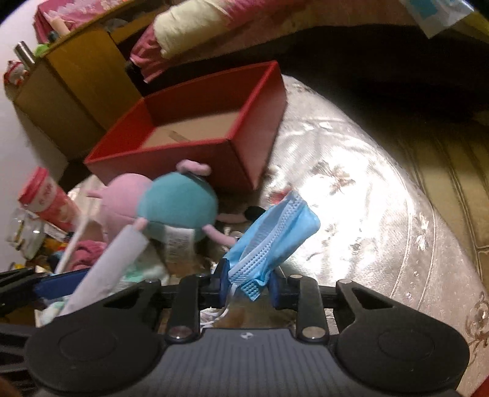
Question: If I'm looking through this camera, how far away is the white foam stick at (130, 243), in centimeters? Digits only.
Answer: 13.6

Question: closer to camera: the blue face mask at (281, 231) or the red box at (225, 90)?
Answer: blue face mask

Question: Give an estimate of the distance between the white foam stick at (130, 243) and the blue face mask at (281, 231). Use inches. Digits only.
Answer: 3.8

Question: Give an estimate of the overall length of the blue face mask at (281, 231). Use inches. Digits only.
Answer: 2.3

